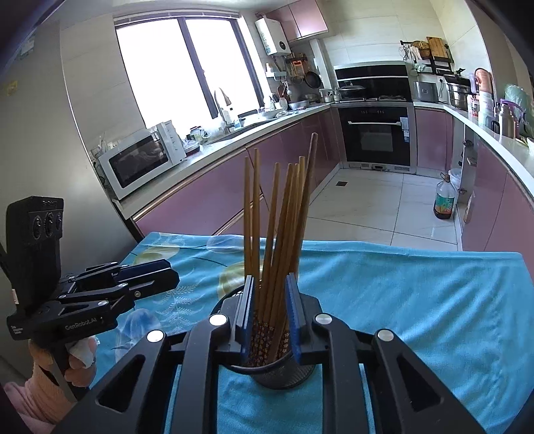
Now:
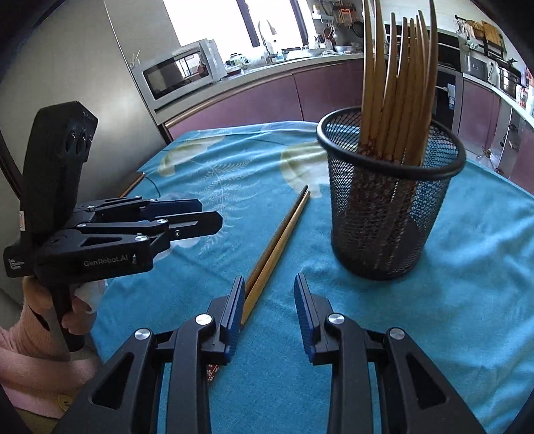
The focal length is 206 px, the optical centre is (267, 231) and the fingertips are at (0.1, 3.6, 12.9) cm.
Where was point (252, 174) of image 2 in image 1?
[197, 300]
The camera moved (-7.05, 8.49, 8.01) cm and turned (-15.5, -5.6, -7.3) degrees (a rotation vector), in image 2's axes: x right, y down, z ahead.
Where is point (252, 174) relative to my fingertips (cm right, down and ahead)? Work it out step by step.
In image 1: (197, 300)
Lens distortion: too large to triangulate
Estimated depth ≈ 26.1 cm
Right of the camera ≈ -2.0 cm
Down from the camera ≈ -7.4 cm
Offset = (right, down, depth) - fingertips = (-2.0, -7.4, 26.1) - (0.1, 3.6, 12.9) = (-2.1, -11.0, 13.2) cm
Between the fingers? no
